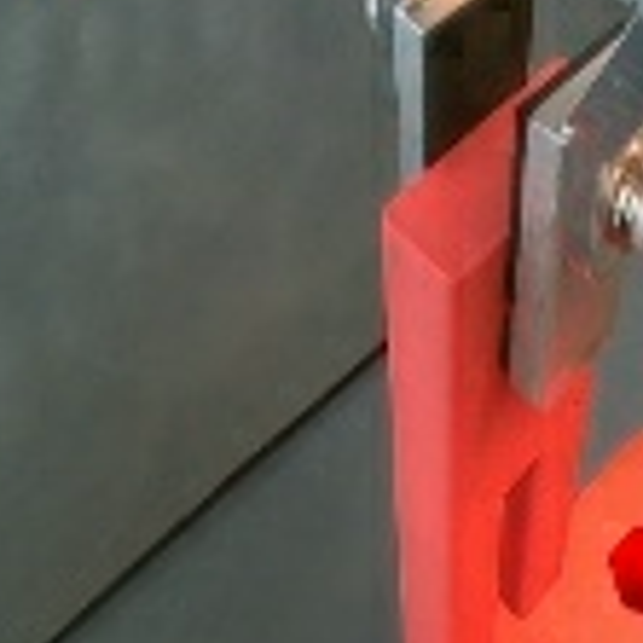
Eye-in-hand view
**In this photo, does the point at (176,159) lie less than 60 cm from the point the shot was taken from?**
Yes

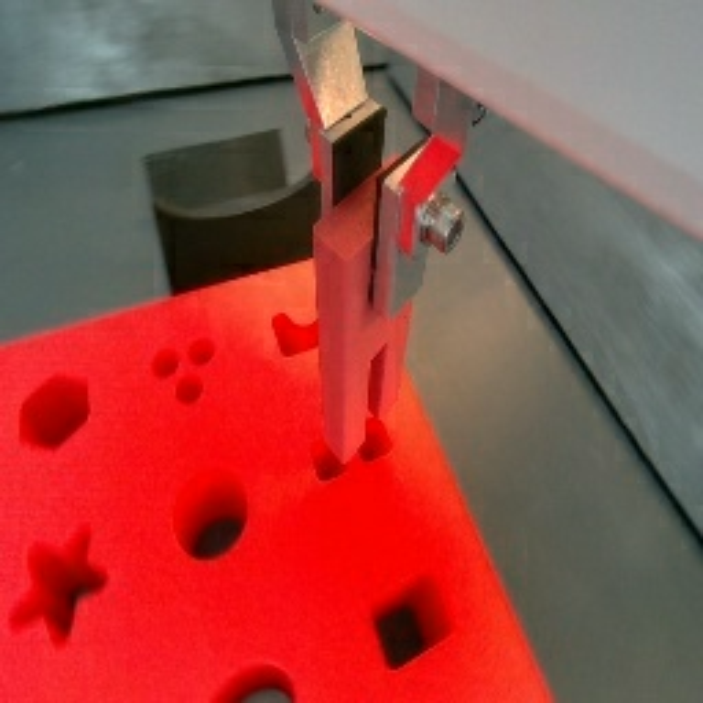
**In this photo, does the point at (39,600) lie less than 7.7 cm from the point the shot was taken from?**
No

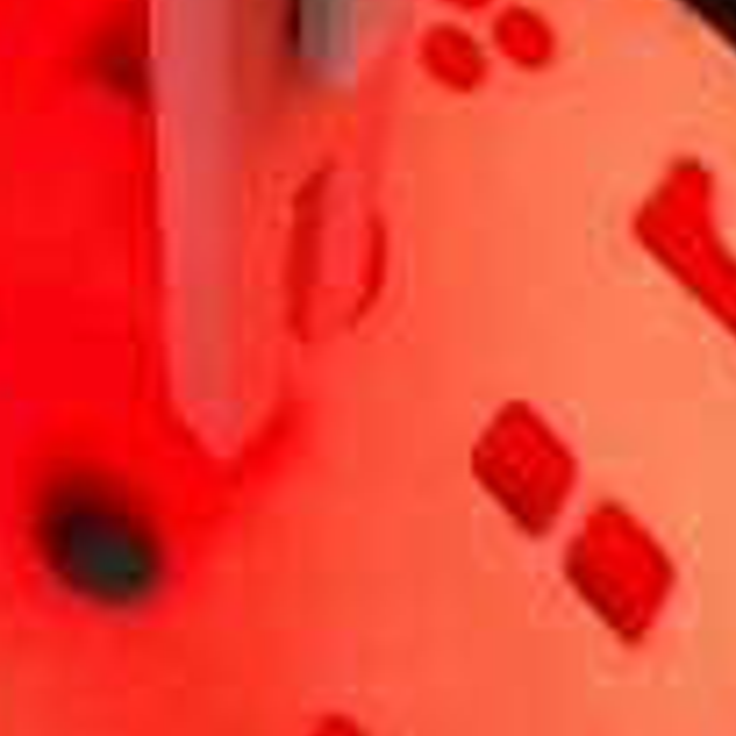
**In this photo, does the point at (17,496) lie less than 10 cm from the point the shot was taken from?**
No

